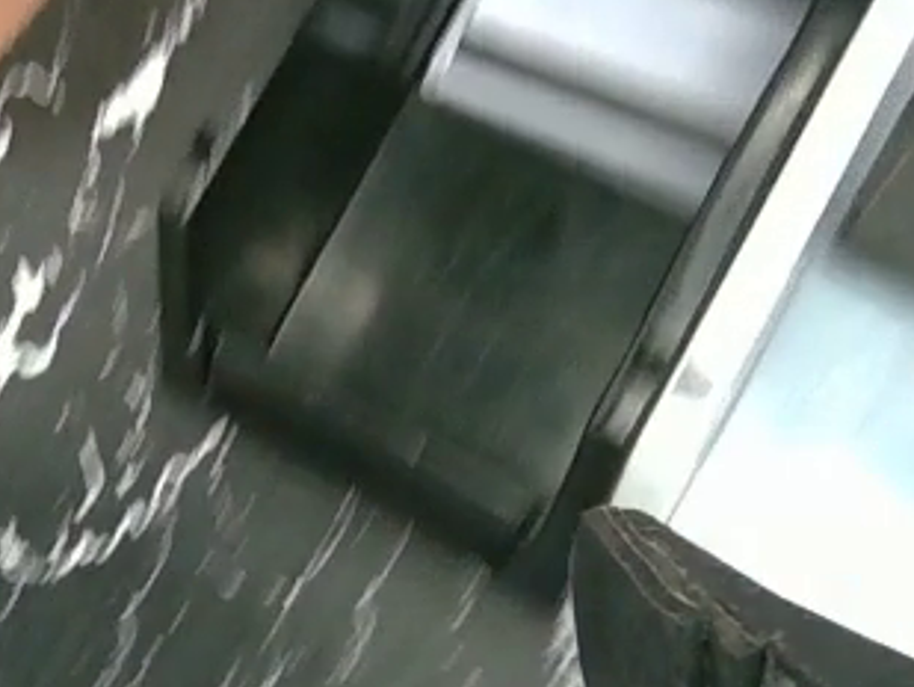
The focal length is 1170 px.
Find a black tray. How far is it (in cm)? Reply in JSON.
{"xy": [403, 282], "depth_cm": 32.7}
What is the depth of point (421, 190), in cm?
33.0
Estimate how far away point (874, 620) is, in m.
0.284
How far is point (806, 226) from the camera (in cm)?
23.1
